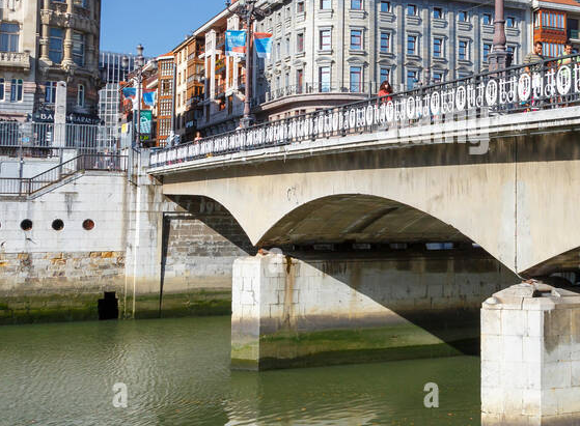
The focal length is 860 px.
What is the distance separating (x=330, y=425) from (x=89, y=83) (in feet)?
150

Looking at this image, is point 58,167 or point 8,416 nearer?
point 8,416

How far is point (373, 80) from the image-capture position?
209 feet

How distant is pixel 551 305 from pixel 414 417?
793 centimetres

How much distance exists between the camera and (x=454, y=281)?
1115 inches

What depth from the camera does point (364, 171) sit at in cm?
1988

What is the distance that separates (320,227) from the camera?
26.7 m

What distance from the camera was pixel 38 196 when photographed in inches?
1525

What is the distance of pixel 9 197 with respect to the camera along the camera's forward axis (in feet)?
124

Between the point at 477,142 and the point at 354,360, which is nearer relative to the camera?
the point at 477,142

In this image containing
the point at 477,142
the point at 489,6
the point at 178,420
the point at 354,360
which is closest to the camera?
the point at 477,142

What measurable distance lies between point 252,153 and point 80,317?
16.1 meters

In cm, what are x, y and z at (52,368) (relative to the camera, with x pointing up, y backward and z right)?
(-467, -2776, -702)

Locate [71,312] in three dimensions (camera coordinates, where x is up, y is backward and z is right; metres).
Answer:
(-4.12, -38.23, -8.96)

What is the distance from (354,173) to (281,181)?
5.06 m

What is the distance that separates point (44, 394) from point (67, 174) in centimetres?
1723

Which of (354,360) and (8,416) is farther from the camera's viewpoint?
(354,360)

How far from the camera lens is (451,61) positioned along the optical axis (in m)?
66.3

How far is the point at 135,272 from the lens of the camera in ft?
127

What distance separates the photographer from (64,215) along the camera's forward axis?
38.9 meters

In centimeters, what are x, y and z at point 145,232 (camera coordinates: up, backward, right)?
(-82, -3897, -611)

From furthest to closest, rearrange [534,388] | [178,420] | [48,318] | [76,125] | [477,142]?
1. [76,125]
2. [48,318]
3. [178,420]
4. [477,142]
5. [534,388]

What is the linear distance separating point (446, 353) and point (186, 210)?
52.3 ft
